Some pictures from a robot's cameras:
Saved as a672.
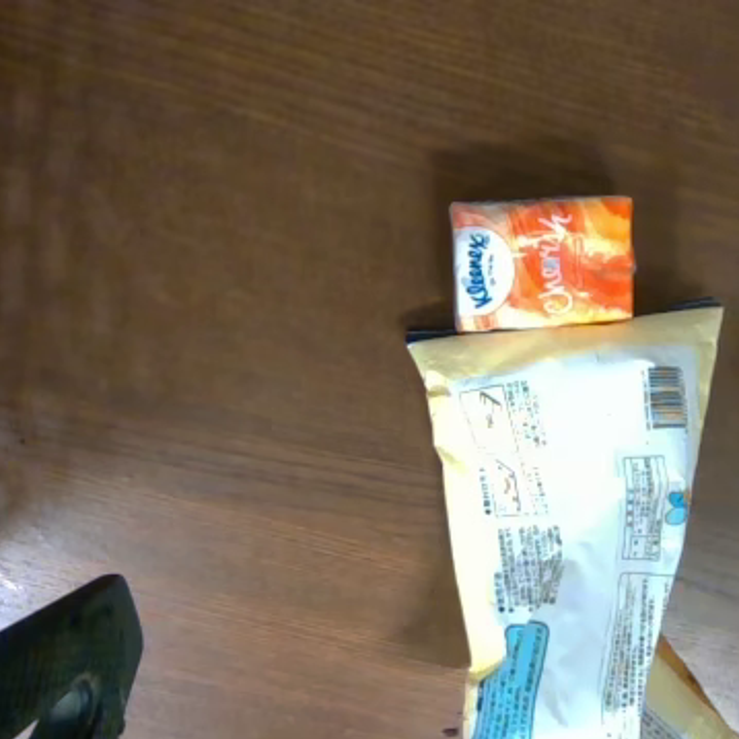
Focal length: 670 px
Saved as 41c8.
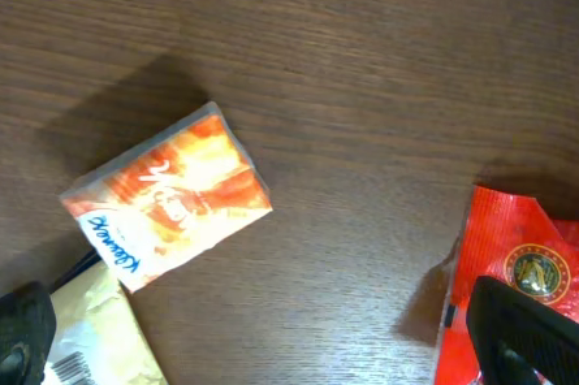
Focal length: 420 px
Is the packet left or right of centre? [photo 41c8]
Left.

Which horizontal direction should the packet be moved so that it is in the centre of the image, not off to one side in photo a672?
Left.

